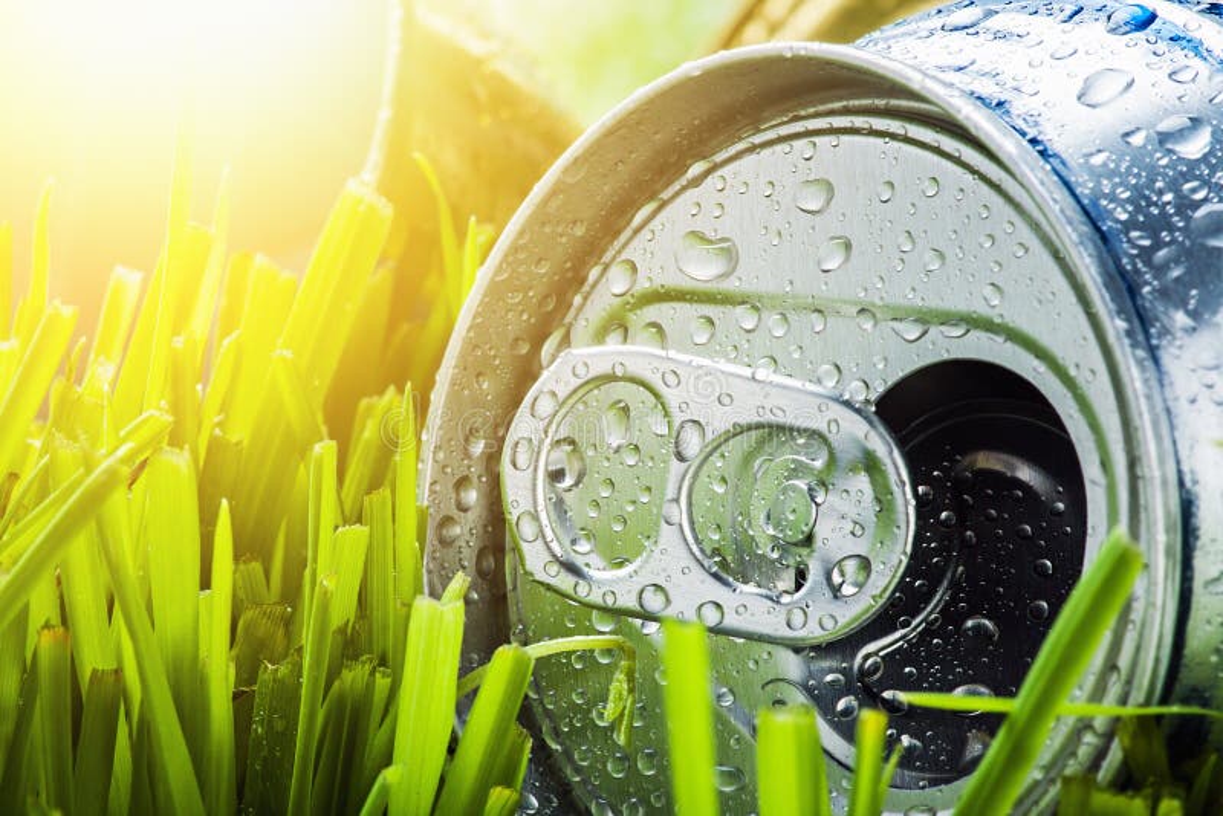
**Please estimate the real-world length of the metal pull tab ring seen at (707, 494), taking its longest visible dimension. Answer in cm.**
2.5 cm

**For a two-finger grasp, how wide is the thick grass blade seen at (175, 582) in cm?**
0.3 cm

**How far off is the metal pull tab ring seen at (707, 494) from whoever took this picture in cm?**
11.0 cm

**open gripper how much for the metal pull tab ring seen at (707, 494) in cm?**
1.5 cm

**At what distance from the camera does the thick grass blade seen at (175, 582) appear in cm?**
10.4 cm

